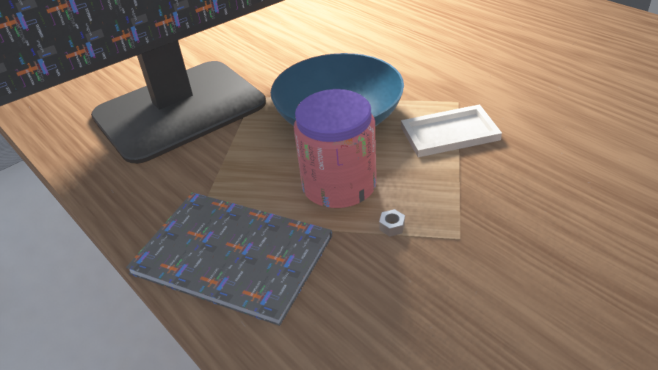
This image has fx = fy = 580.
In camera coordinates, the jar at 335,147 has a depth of 61 centimeters.
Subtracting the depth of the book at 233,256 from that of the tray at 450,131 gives 15 centimeters.
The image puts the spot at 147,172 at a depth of 75 centimeters.
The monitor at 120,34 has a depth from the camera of 74 centimeters.
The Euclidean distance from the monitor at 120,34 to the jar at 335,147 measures 34 centimeters.
